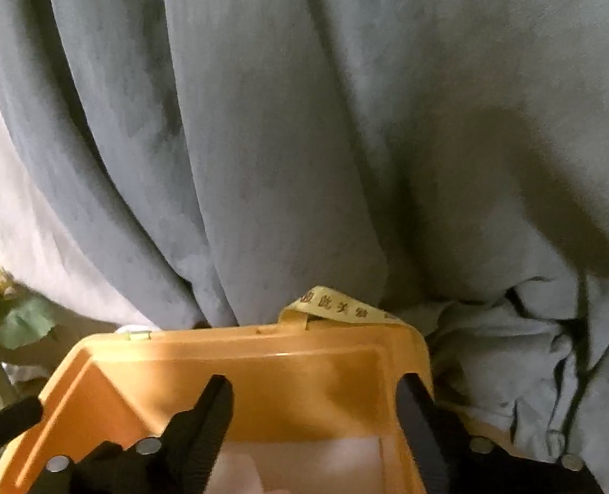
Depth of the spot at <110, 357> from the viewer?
25.0 centimetres.
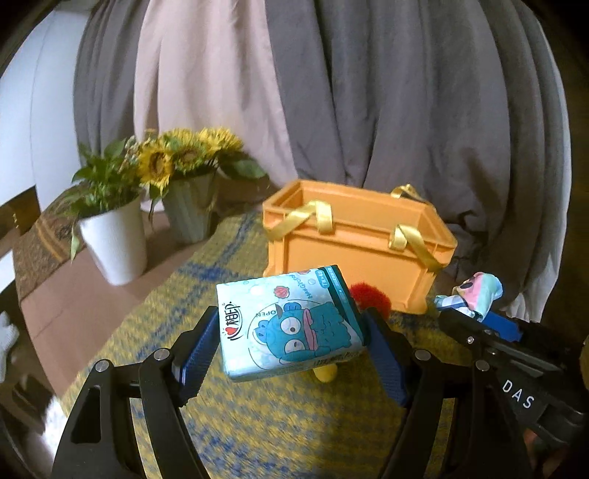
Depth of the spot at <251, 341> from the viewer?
9.4 centimetres.
